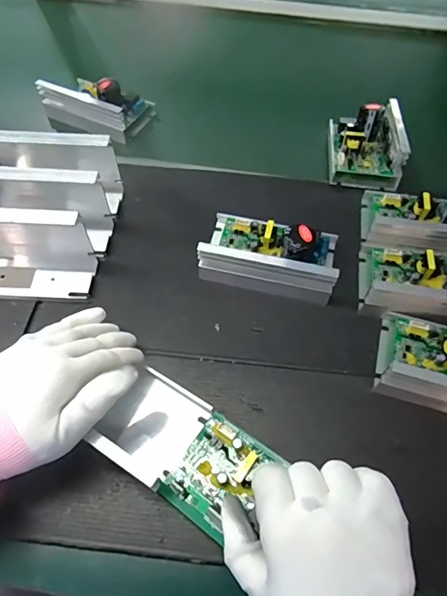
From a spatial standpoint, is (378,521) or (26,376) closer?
(378,521)

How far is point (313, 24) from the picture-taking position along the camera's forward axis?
2.352ft

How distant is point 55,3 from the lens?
0.75m

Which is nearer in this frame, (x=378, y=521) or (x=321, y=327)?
(x=378, y=521)

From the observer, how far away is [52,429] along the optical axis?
27.8cm

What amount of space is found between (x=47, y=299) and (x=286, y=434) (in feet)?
0.84

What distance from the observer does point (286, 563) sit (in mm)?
217

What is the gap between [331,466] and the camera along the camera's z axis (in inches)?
10.14

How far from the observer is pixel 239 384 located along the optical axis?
0.38 meters

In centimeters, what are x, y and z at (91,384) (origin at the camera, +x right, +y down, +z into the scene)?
(-9.0, 5.9, 29.2)

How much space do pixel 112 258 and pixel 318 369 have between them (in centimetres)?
23.3

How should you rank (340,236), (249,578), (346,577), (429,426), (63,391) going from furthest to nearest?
(340,236) > (429,426) > (63,391) > (249,578) > (346,577)

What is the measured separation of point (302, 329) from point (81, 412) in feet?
0.70

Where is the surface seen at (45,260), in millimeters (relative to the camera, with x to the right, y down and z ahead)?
(-179, -37, 430)

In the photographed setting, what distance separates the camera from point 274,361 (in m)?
0.39

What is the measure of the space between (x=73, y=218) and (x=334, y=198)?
0.28 meters

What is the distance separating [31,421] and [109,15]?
70.9cm

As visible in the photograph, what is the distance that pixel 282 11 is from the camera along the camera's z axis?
733 millimetres

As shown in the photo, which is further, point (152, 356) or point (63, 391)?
point (152, 356)

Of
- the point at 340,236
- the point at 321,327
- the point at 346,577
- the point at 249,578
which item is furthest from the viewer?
the point at 340,236

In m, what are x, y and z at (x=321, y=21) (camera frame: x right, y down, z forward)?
(0.165, -0.464, 0.718)

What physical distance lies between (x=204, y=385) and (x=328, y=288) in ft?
0.47

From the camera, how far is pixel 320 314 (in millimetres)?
412
